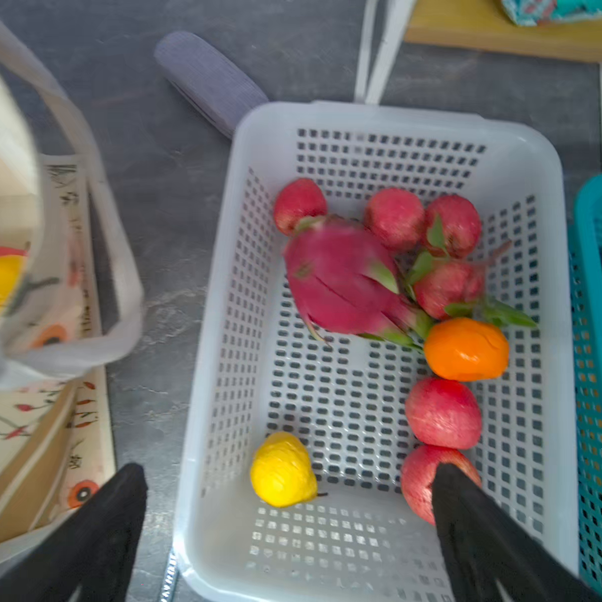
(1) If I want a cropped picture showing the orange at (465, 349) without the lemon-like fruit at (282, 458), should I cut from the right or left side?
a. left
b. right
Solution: a
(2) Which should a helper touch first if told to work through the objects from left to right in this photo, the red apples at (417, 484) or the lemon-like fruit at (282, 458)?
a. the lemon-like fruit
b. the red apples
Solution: a
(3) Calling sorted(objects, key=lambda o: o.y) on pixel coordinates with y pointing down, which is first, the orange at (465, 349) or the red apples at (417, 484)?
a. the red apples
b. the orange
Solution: b
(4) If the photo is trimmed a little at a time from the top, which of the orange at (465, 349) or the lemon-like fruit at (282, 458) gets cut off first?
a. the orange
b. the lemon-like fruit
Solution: a
